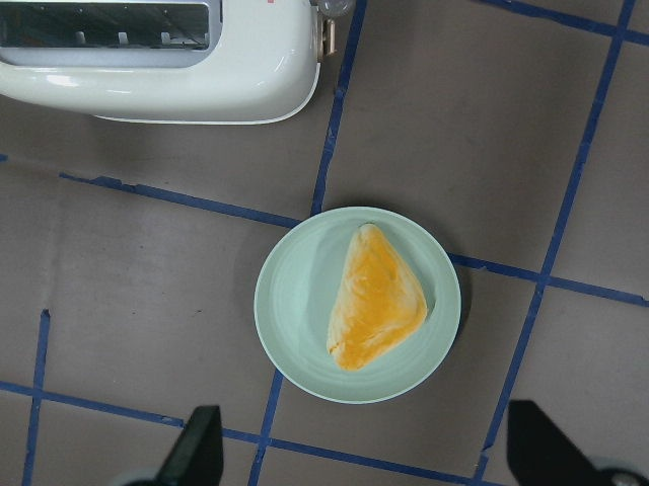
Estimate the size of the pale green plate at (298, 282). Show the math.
Actual size: about 19.6 cm
Edge pixels: (255, 305), (459, 305)
Apparent size = 459 - 255 = 204 px
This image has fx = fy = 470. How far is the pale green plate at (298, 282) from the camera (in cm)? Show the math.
Distance from the camera = focal length * actual size / apparent size = 470 * 19.6 / 204 = 45.2 cm
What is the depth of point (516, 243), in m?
0.457
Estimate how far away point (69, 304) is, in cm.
47.0
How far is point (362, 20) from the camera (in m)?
0.420
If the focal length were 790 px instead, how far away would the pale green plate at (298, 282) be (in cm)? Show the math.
Distance from the camera = focal length * actual size / apparent size = 790 * 19.6 / 204 = 75.9 cm
